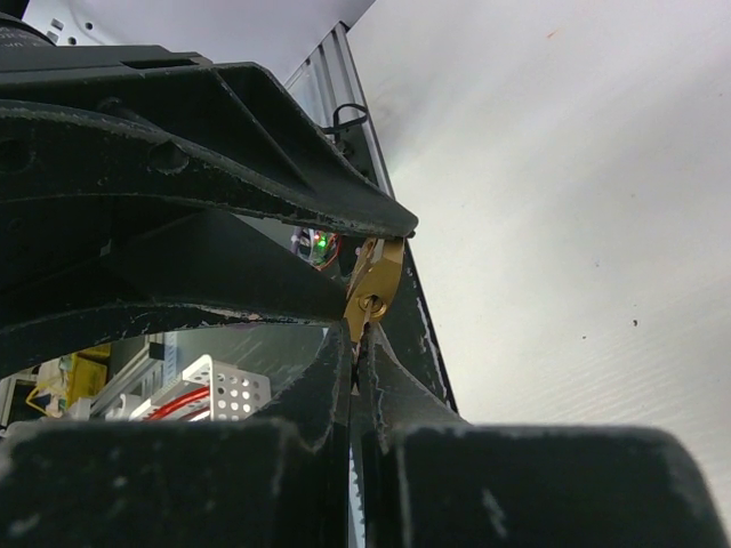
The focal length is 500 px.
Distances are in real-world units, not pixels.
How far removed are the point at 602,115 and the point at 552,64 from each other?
0.259 ft

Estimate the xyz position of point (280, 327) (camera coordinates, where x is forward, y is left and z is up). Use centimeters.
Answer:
(59.6, 10.3, -6.4)

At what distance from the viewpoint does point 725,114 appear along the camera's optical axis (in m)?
0.315

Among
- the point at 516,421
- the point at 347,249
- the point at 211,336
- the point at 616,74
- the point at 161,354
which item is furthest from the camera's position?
the point at 161,354

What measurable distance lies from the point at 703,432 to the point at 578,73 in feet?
0.931

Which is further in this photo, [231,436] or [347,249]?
[347,249]

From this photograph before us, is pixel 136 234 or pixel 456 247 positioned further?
pixel 456 247

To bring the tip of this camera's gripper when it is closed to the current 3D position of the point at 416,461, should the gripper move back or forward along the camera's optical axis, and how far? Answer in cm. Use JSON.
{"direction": "back", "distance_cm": 11.7}

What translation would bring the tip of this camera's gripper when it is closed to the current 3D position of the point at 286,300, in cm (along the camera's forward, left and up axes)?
(2.4, 2.5, 0.8)

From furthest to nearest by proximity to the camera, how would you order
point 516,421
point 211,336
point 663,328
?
point 211,336, point 516,421, point 663,328

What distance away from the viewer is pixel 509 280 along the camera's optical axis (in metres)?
0.394

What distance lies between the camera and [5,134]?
0.096 m

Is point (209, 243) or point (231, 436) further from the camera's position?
point (209, 243)

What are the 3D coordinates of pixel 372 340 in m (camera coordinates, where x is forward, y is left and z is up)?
(0.122, -0.002, -0.017)

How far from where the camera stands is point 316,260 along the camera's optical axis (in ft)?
1.840

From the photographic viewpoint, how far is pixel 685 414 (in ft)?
0.932

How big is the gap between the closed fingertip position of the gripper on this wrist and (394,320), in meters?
0.320

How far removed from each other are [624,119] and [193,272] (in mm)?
337

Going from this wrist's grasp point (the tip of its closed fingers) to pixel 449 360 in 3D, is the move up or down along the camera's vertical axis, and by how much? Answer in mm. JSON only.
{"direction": "down", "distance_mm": 54}

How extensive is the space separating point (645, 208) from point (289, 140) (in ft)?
0.896

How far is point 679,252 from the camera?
1.022 ft

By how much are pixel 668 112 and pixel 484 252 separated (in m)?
0.164

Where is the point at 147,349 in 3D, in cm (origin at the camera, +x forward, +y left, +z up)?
(80.6, 35.8, -12.5)

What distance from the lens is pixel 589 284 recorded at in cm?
34.6

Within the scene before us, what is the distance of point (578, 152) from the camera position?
0.383 m

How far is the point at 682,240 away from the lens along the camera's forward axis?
1.024 feet

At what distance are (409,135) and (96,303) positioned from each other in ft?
1.443
